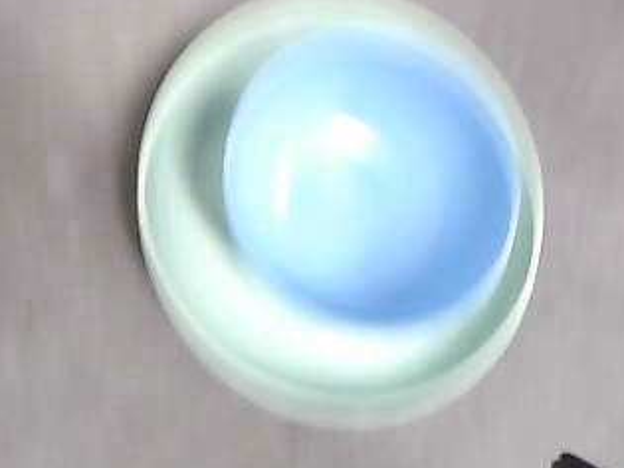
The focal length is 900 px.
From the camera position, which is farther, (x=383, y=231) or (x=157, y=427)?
(x=383, y=231)

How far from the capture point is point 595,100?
51.4 centimetres

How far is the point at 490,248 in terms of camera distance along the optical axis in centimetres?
42.3

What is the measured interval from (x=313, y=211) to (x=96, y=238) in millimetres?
109

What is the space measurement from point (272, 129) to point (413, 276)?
0.332ft

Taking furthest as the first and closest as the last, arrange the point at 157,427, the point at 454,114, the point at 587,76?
1. the point at 587,76
2. the point at 454,114
3. the point at 157,427

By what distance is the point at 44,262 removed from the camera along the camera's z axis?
414 mm

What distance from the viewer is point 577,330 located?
0.480 meters

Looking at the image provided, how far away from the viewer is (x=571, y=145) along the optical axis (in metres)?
0.505

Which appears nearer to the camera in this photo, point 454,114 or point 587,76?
point 454,114

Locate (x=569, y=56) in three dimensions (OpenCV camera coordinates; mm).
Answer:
(140, -97, 516)

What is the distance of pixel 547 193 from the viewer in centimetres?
49.5

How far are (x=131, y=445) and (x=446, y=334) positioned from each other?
0.532ft

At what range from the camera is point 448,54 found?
0.498 metres

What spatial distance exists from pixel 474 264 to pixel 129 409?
17.3 cm

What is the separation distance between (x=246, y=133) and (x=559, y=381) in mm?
202

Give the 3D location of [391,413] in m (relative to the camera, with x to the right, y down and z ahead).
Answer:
(0.039, 0.088, 0.443)

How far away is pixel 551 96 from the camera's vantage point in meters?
0.508

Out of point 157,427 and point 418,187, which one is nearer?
point 157,427

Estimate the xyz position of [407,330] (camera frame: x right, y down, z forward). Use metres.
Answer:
(0.046, 0.047, 0.441)

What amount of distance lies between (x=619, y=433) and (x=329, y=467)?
152mm

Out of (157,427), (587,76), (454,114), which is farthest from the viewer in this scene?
(587,76)

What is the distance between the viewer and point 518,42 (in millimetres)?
510
